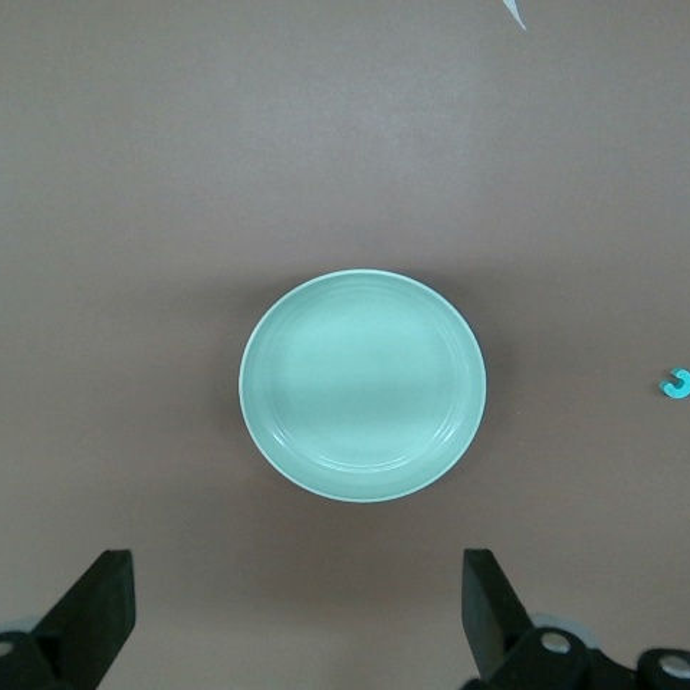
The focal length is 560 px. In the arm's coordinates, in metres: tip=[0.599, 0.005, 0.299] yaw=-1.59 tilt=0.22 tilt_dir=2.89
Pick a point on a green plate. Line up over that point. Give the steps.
Green plate: at (362, 385)
Going straight down, the gripper lands at: (340, 317)
Offset right in the image ≈ 0.017 m
Offset up in the image ≈ -0.059 m
Image right, in the arm's axes = (cos(yaw), sin(yaw)) = (cos(-1.59), sin(-1.59)) = (-0.019, -1.000)
Image up, in the arm's axes = (-sin(yaw), cos(yaw)) = (1.000, -0.019)
Move = offset right × image right + offset up × image up = 0.017 × (-0.019, -1.000) + (-0.059) × (1.000, -0.019) = (-0.059, -0.016) m
Goal = tip + move = (0.599, 0.005) + (-0.059, -0.016) = (0.540, -0.011) m
Length of the move = √((-0.059)² + (-0.016)²) = 0.061 m
Lined up already (within 0.02 m)? 0.061 ≥ 0.02, so no
